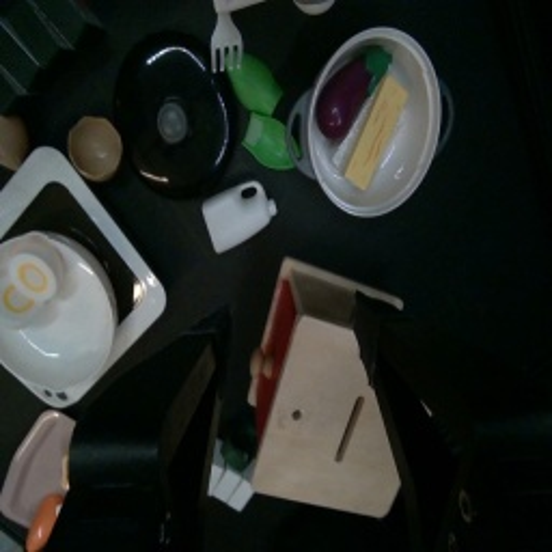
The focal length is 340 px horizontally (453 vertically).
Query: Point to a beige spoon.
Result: not found
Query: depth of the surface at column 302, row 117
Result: 11.0 inches
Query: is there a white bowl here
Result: yes
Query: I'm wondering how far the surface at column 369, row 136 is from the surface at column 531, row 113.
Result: 7.0 inches
